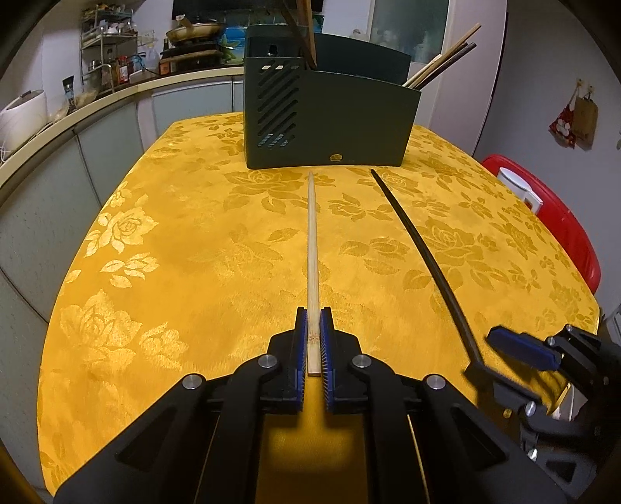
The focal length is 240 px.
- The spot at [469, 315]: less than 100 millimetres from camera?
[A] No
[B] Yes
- A
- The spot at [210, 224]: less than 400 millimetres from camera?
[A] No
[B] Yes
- B
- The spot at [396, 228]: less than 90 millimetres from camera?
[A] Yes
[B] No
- B
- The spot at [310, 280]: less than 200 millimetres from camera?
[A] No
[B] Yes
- B
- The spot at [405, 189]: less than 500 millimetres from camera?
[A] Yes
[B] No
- A
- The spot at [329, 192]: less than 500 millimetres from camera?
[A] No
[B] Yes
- B
